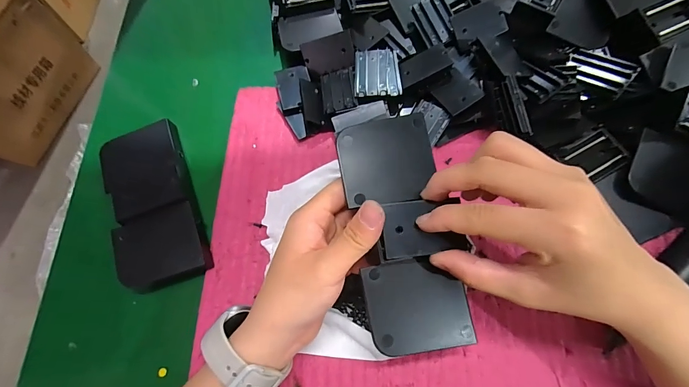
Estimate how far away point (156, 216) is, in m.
0.308
